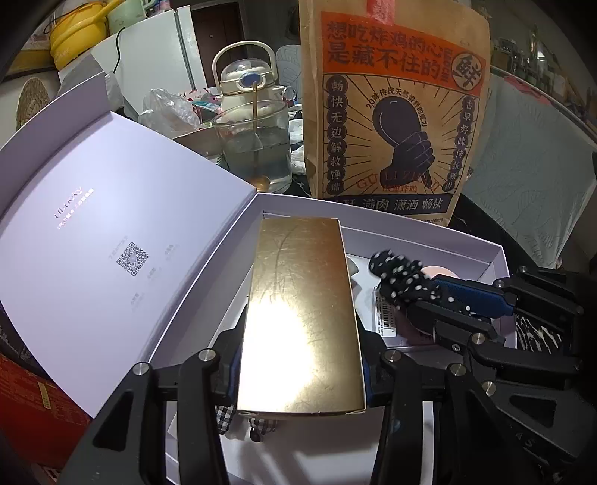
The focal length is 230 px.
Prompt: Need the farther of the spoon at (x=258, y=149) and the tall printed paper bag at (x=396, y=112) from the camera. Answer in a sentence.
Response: The spoon is more distant.

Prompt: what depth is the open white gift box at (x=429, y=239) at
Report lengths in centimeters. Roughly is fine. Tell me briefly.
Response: Roughly 16cm from the viewpoint.

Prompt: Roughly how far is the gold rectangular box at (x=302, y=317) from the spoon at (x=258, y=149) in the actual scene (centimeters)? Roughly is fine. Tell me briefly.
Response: About 24cm apart.

